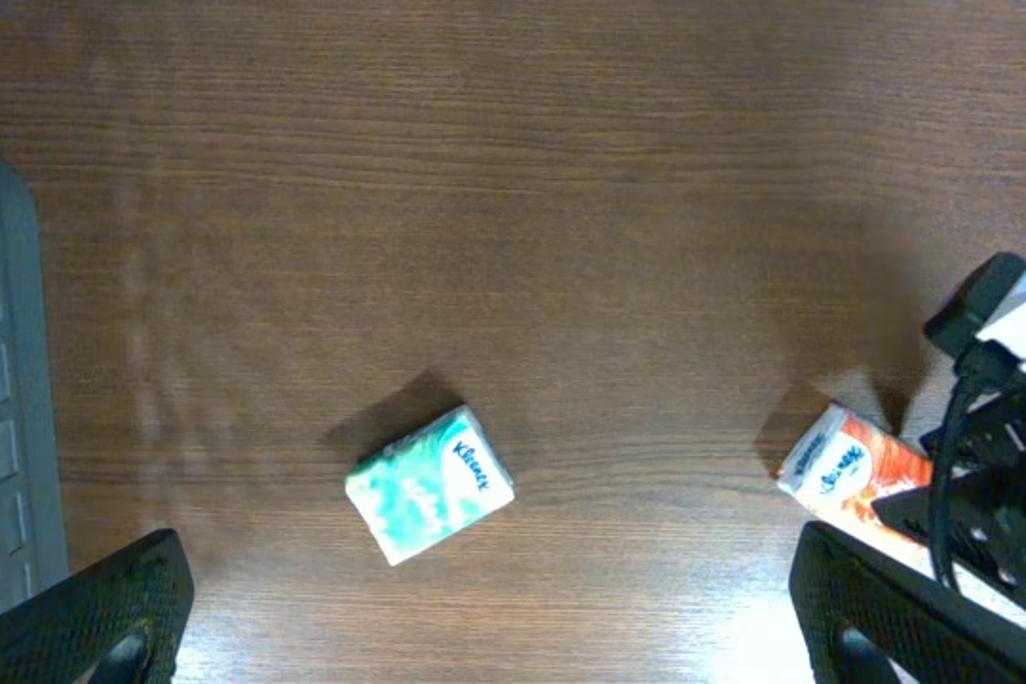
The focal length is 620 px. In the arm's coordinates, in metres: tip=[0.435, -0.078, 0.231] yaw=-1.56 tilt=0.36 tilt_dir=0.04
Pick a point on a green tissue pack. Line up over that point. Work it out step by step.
Green tissue pack: pixel (432, 483)
Spot straight below the gripper: (498, 363)
Error right in the image: about -0.033 m
Error up in the image: about -0.059 m
Image right, in the arm's axes = (cos(yaw), sin(yaw)) = (cos(-1.56), sin(-1.56)) = (0.011, -1.000)
Image up, in the arm's axes = (-sin(yaw), cos(yaw)) = (1.000, 0.011)
Move = error right * image right + error up * image up = -0.033 * (0.011, -1.000) + (-0.059) * (1.000, 0.011) = (-0.059, 0.032) m
New position = tip + move = (0.435, -0.078) + (-0.059, 0.032) = (0.376, -0.046) m
Distance to move = sqrt((-0.059)^2 + 0.032^2) = 0.067 m
Already lined up (within 0.02 m)? 0.067 >= 0.02, so no
